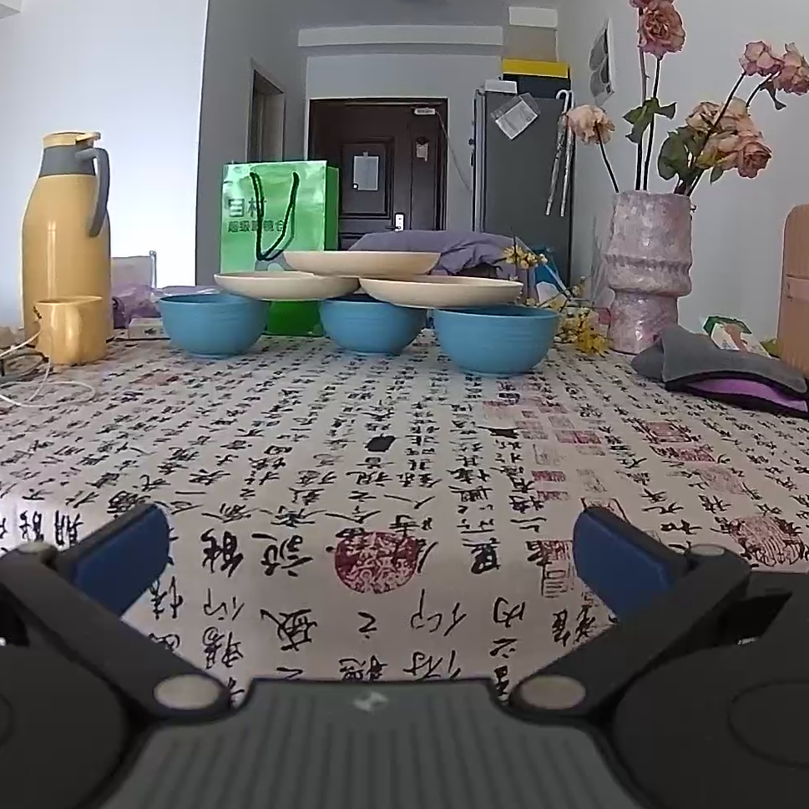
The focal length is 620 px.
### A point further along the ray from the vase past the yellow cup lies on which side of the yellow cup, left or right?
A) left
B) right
A) left

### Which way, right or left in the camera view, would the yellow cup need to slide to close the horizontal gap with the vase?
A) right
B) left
A) right

